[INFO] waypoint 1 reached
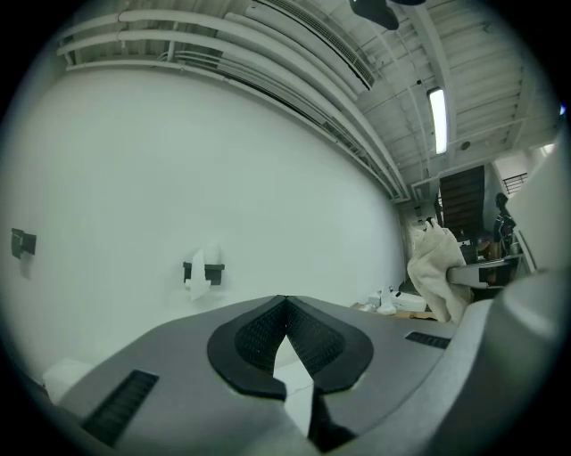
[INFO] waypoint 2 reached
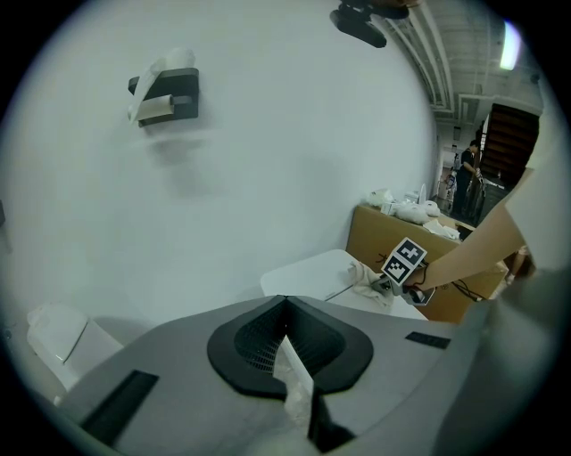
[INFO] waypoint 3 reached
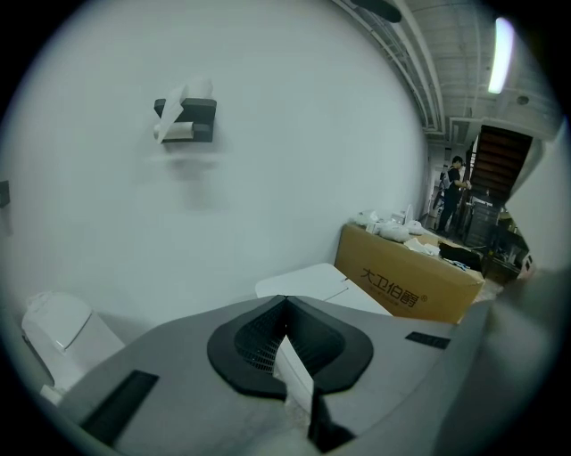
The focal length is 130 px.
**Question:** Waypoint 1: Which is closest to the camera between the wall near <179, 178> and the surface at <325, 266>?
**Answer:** the wall near <179, 178>

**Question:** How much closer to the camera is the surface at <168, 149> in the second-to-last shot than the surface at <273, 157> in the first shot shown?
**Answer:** 714 mm

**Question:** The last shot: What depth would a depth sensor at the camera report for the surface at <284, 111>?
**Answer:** roughly 452 mm

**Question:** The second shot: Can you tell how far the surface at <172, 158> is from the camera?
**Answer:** roughly 291 mm

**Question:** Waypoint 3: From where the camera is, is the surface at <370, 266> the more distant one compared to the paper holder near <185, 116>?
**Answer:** yes

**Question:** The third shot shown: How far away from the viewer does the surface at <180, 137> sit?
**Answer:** roughly 274 mm

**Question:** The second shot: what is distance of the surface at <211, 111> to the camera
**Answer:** roughly 287 mm

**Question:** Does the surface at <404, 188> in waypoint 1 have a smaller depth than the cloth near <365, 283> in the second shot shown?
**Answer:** no

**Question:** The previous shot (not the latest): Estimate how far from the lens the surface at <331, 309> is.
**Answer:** roughly 80 mm

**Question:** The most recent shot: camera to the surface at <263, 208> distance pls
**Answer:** roughly 544 mm

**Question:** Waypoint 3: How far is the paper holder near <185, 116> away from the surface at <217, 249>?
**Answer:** roughly 458 mm

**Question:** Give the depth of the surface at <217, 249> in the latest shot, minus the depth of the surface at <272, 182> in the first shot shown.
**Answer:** -442 mm

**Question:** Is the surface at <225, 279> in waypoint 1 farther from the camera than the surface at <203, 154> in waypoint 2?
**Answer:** yes

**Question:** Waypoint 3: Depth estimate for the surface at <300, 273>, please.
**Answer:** roughly 591 mm

